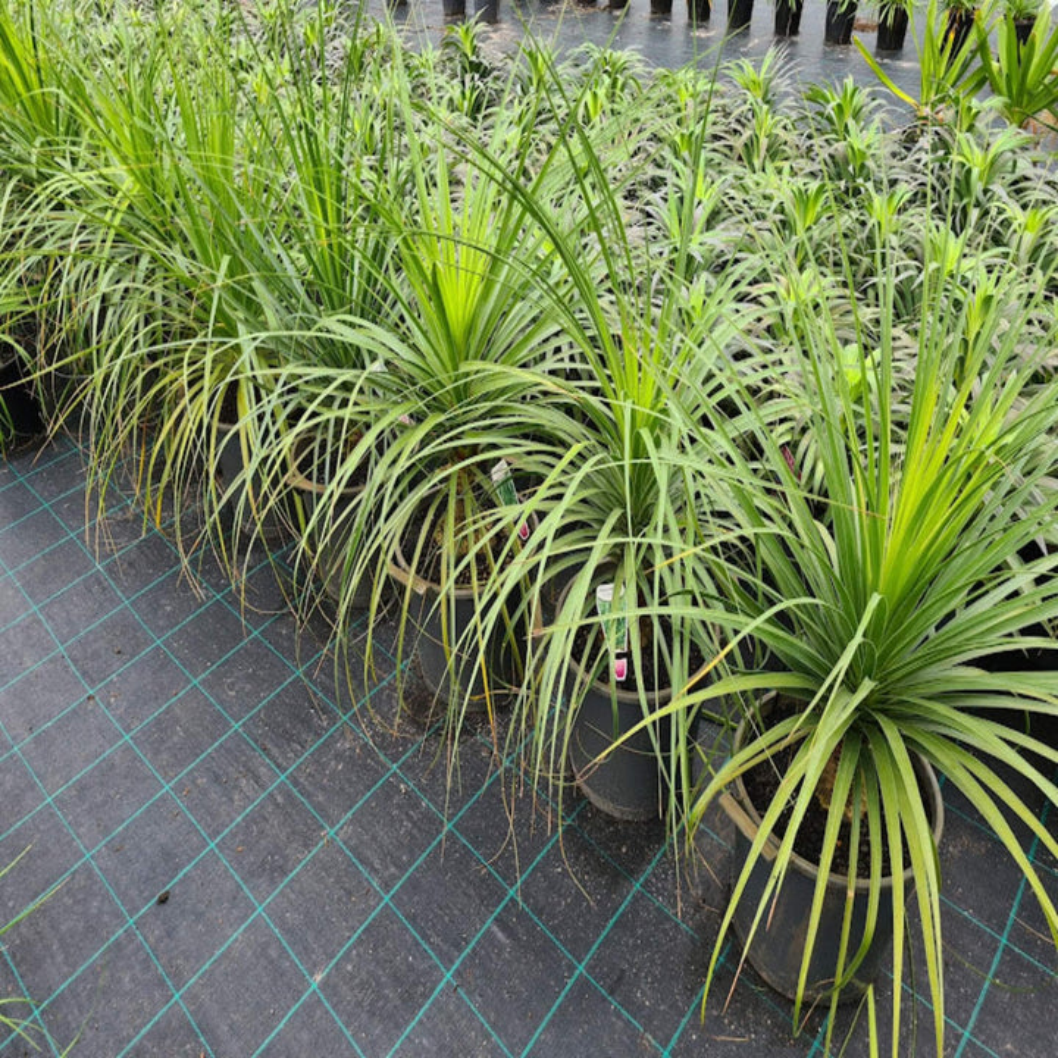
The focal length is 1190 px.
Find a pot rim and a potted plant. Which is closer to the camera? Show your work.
Pot rim: at (797, 858), depth ≈ 118.9 cm
Potted plant: at (619, 490), depth ≈ 133.2 cm
Compare the depths: 118.9 < 133.2
Closer to the camera: pot rim
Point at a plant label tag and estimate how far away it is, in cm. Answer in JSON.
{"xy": [613, 628], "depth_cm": 122.2}
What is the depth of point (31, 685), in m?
1.725
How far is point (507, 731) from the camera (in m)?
1.631
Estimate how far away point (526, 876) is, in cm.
147.7
